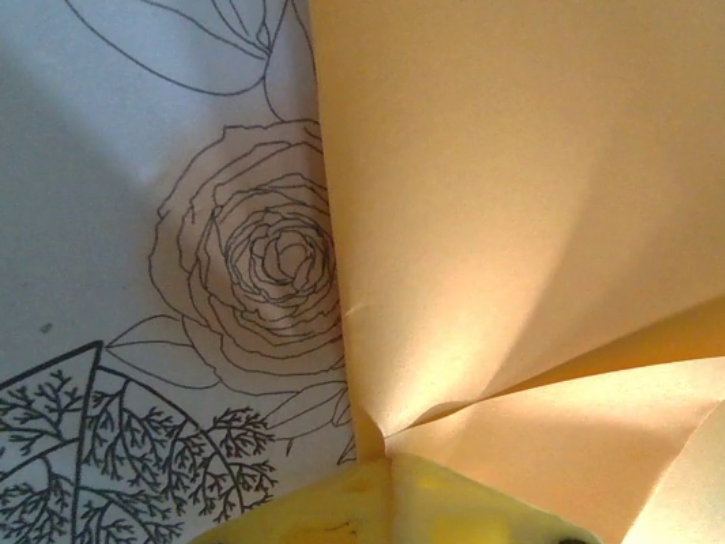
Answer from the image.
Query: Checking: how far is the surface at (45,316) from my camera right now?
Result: Roughly 7.0cm from the viewpoint.
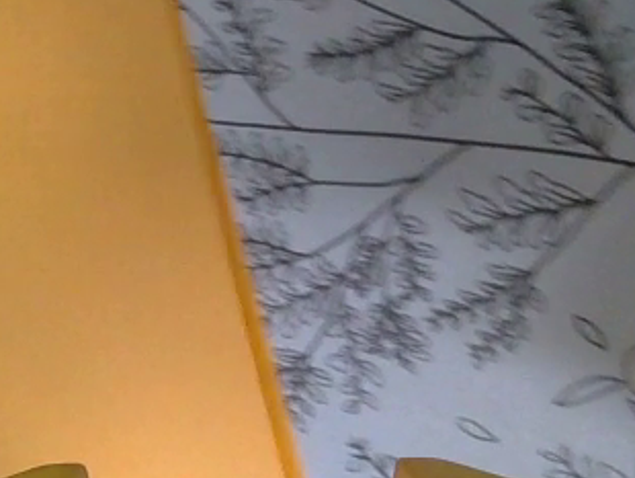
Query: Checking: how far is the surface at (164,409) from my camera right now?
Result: Roughly 15.6cm from the viewpoint.
